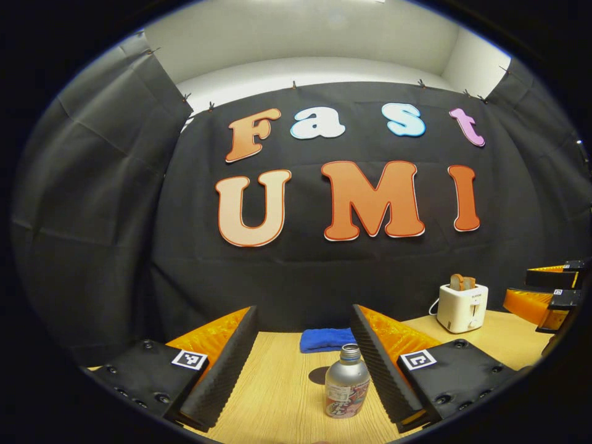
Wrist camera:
Estimate the true distance between the surface at (288, 258) and the surface at (392, 328). No need to be exact. 0.55 m
From the camera, how far is the surface at (288, 258)? No need to be exact. 0.64 m
Tell me the distance from the viewpoint to the surface at (392, 328). No need to be exact. 0.10 m
